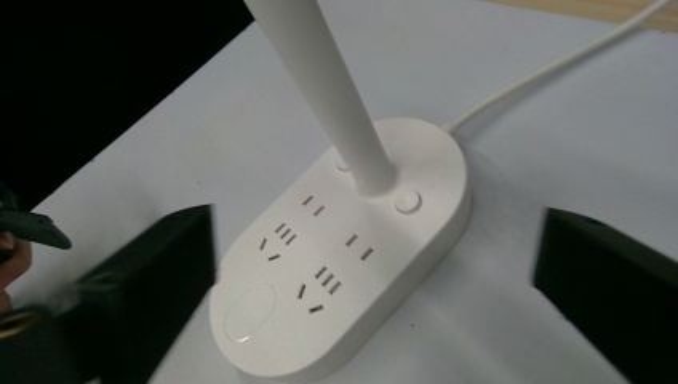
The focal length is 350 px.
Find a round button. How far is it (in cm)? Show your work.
Location: (248, 316)
Edges: (228, 334), (273, 289)
Span in the image = √((273 − 228)² + (334 − 289)²) = 64 px
Real span ≈ 3.5 cm
Depth = focal length × real span / span in the image = 350 × 3.5 / 64 = 19.1 cm
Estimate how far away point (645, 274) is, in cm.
6.3
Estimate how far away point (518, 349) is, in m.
0.163
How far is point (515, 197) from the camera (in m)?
0.203
